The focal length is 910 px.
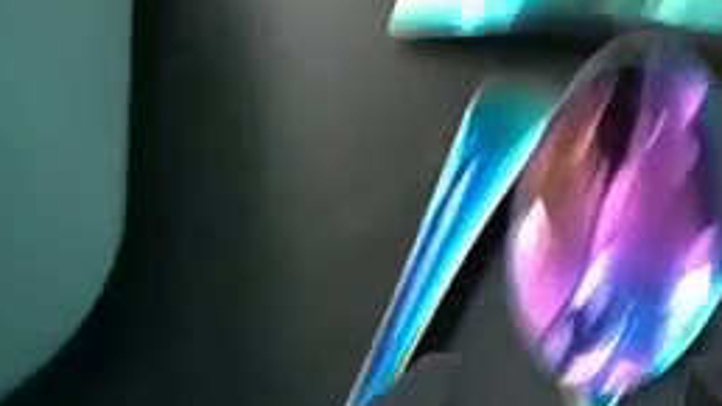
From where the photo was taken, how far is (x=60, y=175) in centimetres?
17.3

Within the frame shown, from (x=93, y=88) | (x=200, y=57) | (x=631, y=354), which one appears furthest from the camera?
(x=200, y=57)

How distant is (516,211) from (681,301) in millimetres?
41

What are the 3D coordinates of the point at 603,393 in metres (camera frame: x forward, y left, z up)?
(0.166, -0.046, -0.036)

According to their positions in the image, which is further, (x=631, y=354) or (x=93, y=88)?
(x=93, y=88)

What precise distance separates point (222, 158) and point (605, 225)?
0.313 ft

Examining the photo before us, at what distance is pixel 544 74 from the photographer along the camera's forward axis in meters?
0.21

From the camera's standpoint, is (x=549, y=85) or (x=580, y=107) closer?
(x=580, y=107)

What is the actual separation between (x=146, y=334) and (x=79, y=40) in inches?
2.41

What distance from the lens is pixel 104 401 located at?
19.2cm

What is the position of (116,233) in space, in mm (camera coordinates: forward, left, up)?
(202, 51, -7)

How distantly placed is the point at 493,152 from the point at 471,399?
5.7cm

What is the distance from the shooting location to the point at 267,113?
0.743 feet

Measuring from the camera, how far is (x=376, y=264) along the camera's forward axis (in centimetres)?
19.5

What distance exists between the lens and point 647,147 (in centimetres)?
16.8

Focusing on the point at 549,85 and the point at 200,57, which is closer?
the point at 549,85

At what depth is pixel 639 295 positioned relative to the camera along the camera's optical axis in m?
0.17

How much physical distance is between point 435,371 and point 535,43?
0.14m

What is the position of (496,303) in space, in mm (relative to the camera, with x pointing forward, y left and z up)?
(182, -28, -21)

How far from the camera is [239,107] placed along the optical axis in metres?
0.23

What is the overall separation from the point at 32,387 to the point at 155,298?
0.099 feet

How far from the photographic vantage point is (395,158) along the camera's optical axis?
0.21 metres

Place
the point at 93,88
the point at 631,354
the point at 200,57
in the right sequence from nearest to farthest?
the point at 631,354, the point at 93,88, the point at 200,57
